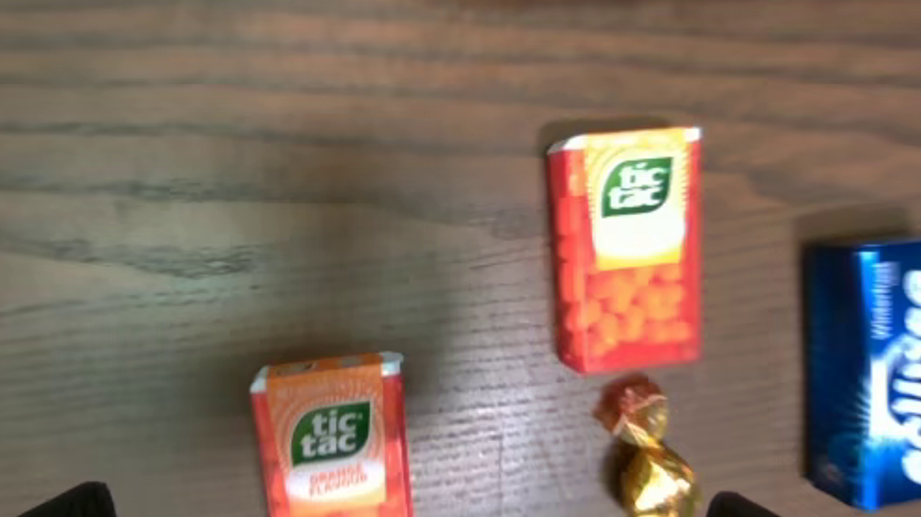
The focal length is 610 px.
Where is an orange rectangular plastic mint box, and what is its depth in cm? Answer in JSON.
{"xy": [337, 478], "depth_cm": 15.8}
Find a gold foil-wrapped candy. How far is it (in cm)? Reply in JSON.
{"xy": [651, 488], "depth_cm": 17.2}
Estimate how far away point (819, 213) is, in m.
0.185
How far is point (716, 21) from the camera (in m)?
0.174
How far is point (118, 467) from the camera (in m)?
0.163
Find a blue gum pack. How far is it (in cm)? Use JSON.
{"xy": [893, 364], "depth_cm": 16.9}
